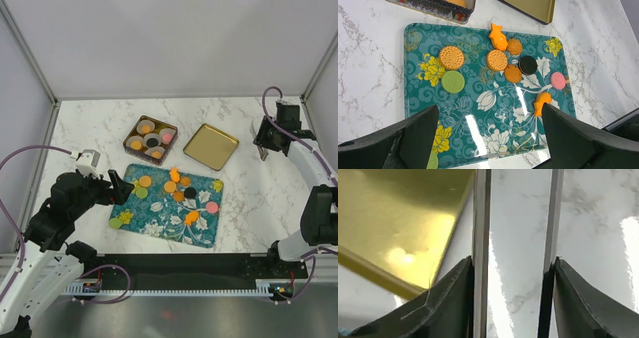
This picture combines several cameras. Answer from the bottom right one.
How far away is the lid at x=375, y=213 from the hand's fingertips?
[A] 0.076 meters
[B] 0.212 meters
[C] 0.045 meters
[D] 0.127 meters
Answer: [B]
